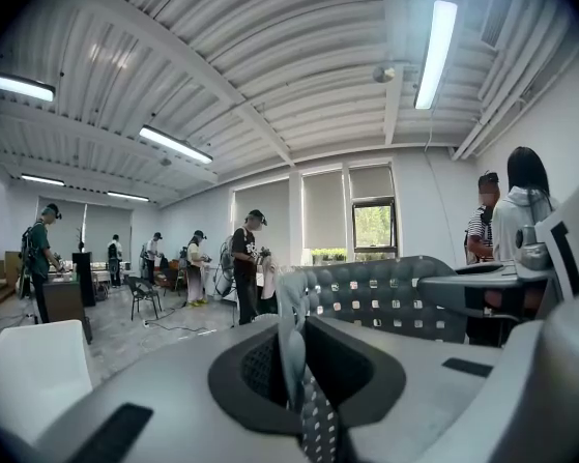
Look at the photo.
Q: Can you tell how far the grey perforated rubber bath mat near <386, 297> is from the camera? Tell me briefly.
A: Estimated at 0.16 m.
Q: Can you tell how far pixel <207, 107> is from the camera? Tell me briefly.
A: Estimated at 1.63 m.
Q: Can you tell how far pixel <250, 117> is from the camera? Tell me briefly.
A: Estimated at 1.71 m.
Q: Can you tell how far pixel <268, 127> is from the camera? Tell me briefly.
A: Estimated at 2.07 m.
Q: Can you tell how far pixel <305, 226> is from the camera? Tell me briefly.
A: Estimated at 2.94 m.
